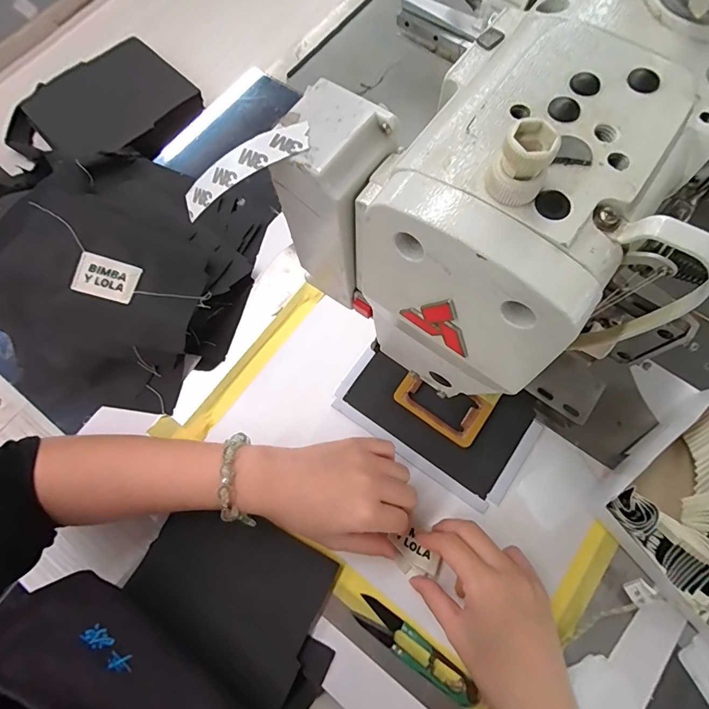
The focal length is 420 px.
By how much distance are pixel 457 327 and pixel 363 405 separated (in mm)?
214

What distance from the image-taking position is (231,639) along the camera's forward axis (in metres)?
0.363

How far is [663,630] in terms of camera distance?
0.330 metres

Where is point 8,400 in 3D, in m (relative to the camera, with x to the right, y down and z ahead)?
(-0.345, 0.046, 0.416)

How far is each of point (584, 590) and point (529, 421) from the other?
0.450ft

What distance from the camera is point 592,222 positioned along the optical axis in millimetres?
149

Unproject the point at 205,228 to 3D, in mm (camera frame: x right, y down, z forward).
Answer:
(-158, -134, 440)

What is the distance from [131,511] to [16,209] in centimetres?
28.1

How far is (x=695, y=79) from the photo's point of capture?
0.547ft

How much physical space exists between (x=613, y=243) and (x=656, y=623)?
1.115ft

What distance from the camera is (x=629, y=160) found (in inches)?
6.07

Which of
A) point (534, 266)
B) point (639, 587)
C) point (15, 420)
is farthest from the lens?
point (15, 420)

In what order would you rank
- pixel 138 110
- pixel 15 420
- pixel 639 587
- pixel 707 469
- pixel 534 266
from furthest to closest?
pixel 138 110, pixel 15 420, pixel 707 469, pixel 639 587, pixel 534 266

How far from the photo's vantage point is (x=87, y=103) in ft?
1.782

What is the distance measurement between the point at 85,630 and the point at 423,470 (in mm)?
262

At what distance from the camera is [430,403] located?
0.389 m

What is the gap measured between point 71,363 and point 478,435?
37.8 centimetres

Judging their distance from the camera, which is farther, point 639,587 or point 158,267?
point 158,267

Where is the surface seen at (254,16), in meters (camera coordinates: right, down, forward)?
(-0.147, -0.496, 0.602)

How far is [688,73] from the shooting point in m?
0.167

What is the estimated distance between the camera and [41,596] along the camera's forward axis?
266 millimetres

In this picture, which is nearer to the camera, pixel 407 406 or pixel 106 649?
pixel 106 649

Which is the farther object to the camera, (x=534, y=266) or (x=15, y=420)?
(x=15, y=420)
